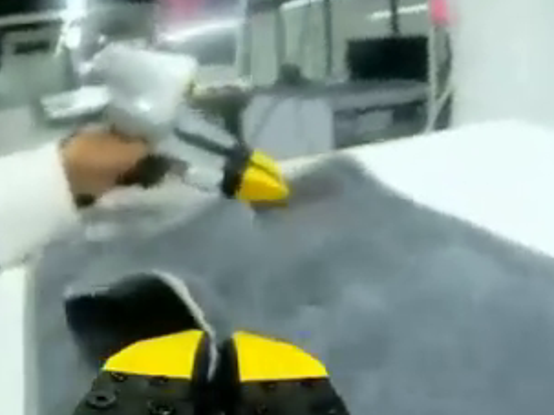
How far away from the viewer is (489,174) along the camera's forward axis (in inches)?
20.24

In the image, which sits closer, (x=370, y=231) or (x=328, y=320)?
(x=328, y=320)

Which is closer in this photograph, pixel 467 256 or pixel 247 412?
pixel 247 412

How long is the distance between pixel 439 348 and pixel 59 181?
31.4 centimetres

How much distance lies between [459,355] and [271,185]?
225 mm

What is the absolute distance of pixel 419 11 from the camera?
3.140 meters

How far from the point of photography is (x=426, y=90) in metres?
2.567

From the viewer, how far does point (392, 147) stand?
2.359 ft

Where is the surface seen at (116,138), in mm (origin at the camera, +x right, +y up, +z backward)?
(-143, 61, -321)

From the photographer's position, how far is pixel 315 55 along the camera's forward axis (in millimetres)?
4290

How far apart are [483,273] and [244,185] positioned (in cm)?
21.7

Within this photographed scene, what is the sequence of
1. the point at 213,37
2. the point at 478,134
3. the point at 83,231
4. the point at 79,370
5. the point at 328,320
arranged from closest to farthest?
the point at 79,370 → the point at 328,320 → the point at 83,231 → the point at 213,37 → the point at 478,134

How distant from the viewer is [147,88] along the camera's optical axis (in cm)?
29.3

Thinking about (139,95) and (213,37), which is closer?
(139,95)

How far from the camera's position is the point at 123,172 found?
0.335 meters

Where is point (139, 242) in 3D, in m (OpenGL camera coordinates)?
(-0.116, -0.032, -0.317)

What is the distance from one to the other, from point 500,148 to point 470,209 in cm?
38.6

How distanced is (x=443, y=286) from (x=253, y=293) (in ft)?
0.424

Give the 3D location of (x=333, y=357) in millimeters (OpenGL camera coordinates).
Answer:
(32, -78, -192)

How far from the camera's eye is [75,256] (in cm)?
28.6

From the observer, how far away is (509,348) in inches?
7.12

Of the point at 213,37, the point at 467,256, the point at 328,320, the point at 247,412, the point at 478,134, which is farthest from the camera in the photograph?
the point at 478,134

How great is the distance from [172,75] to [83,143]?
0.107m
